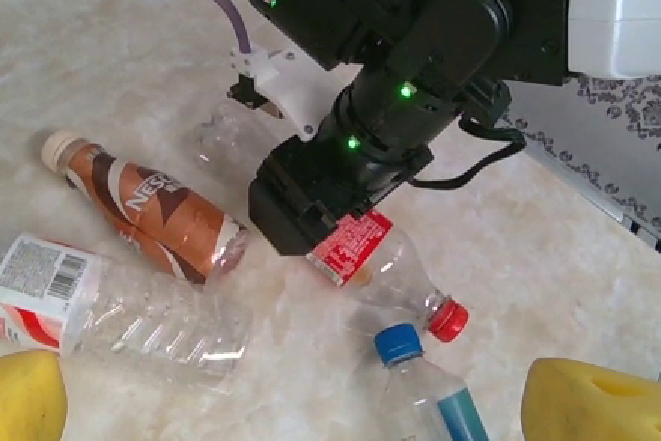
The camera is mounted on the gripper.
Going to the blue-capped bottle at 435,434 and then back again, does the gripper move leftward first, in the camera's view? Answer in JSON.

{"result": "no"}

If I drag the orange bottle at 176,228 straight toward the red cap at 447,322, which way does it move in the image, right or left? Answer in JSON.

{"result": "right"}

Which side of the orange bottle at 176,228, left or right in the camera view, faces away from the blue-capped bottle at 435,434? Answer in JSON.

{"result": "left"}

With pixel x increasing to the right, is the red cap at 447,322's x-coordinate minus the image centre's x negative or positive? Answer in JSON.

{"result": "positive"}

